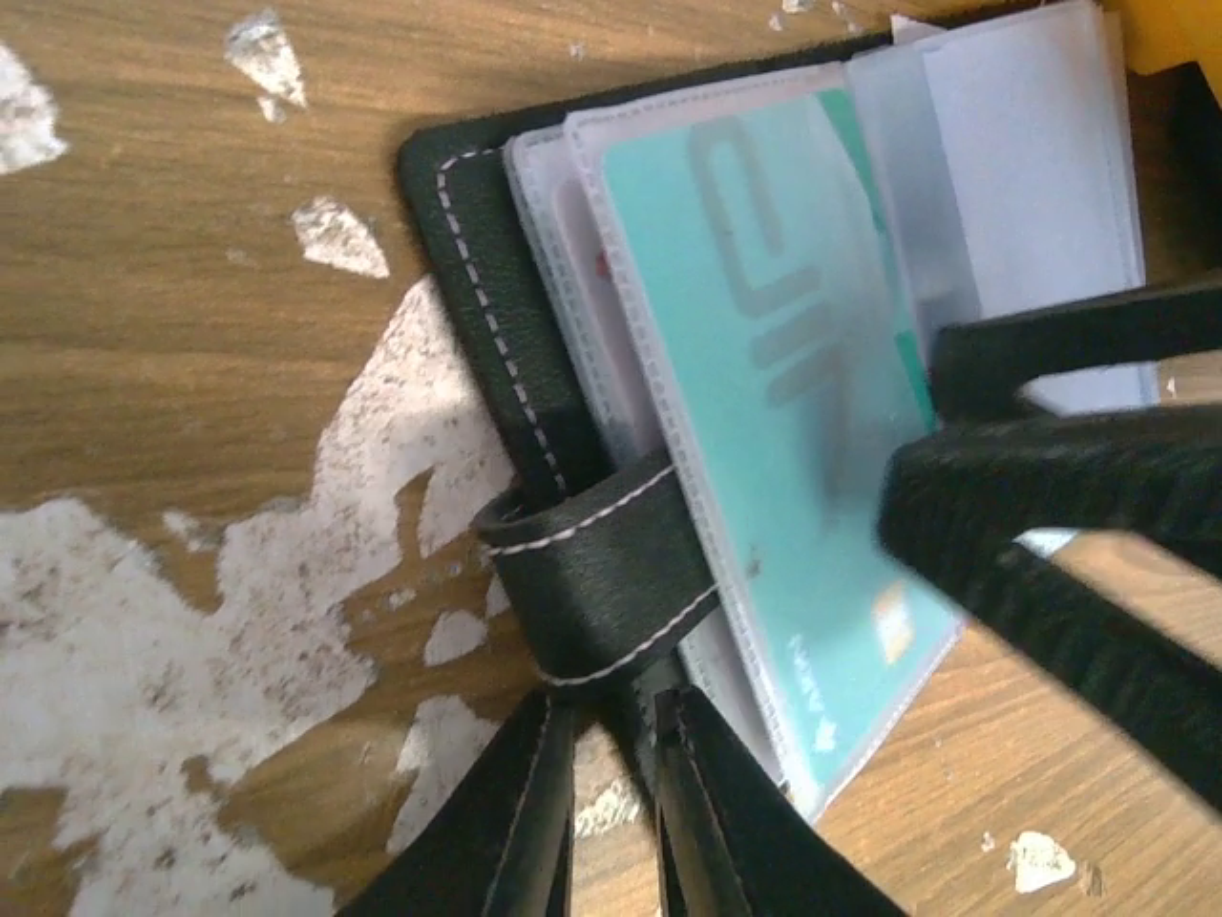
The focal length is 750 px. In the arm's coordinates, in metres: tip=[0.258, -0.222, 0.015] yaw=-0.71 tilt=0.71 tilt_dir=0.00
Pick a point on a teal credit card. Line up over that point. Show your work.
Teal credit card: at (766, 306)
Where the gripper would land: (591, 722)
Error right in the picture ≈ 0.018 m
Error up in the picture ≈ 0.055 m
Picture right, in the arm's axes = (cos(yaw), sin(yaw)) = (cos(-0.71), sin(-0.71)) = (0.758, -0.652)
Picture up, in the arm's axes = (-sin(yaw), cos(yaw)) = (0.652, 0.758)
Move = error right × picture right + error up × picture up = 0.018 × (0.758, -0.652) + 0.055 × (0.652, 0.758) = (0.050, 0.030) m
Goal = tip + move = (0.258, -0.222) + (0.050, 0.030) = (0.308, -0.192) m
Distance to move = √(0.050² + 0.030²) = 0.058 m
Lined up to begin with (within 0.02 m)? 0.058 ≥ 0.02, so no
